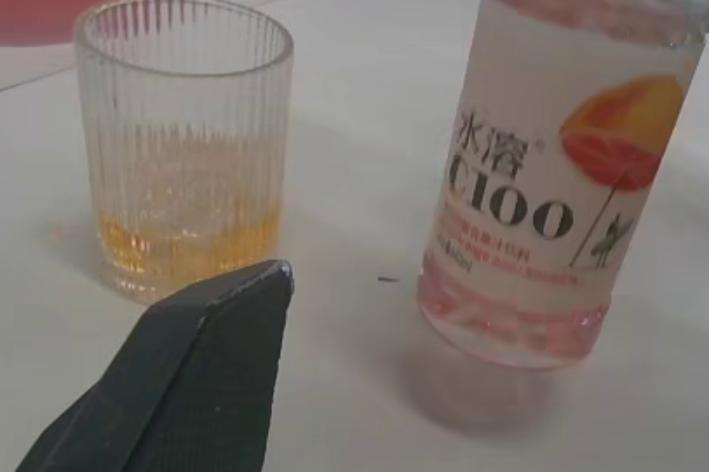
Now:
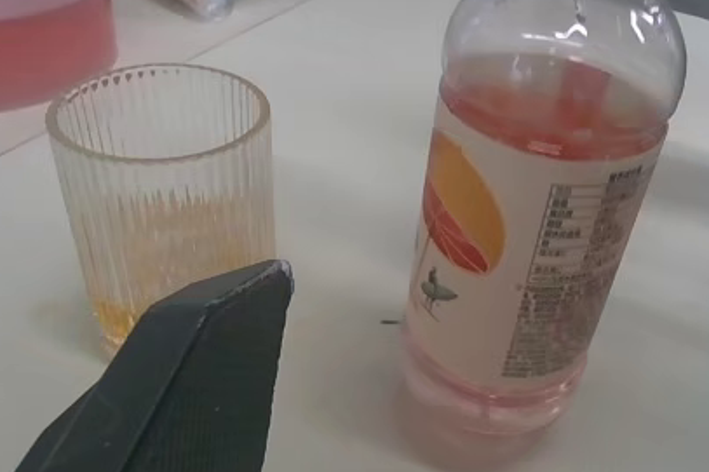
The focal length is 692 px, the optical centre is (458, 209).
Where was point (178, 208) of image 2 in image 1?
[193, 137]
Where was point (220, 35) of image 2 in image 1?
[248, 1]
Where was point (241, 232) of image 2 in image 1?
[252, 166]
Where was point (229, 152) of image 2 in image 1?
[250, 81]
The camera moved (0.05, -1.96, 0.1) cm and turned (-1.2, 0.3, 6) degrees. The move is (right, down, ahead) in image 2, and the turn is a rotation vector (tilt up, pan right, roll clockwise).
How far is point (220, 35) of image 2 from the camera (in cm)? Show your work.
In image 1: (248, 1)
Lens distortion: small
Without the rotation = (248, 1) rotated by (1.2, -0.3, -6) degrees = (221, 8)
Shift in y = 8 - 35 = -27 px
Pixels from centre = 8 - 209 = -201 px
Depth = (focal length × move down - pixels from centre × move ahead) / shift = (692 × (-1.96) - (-201) × 0.1) / (-27) = (-1356.32 - (-20.1)) / (-27) = -1336.22 / (-27) = 49.5 cm
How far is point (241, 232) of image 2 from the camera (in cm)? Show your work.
In image 1: (252, 166)
Lens distortion: small
Without the rotation = (252, 166) rotated by (1.2, -0.3, -6) degrees = (244, 173)
Shift in y = 173 - 232 = -59 px
Pixels from centre = 173 - 209 = -36 px
Depth = (focal length × move down - pixels from centre × move ahead) / shift = (692 × (-1.96) - (-36) × 0.1) / (-59) = (-1356.32 - (-3.6)) / (-59) = -1352.72 / (-59) = 22.9 cm
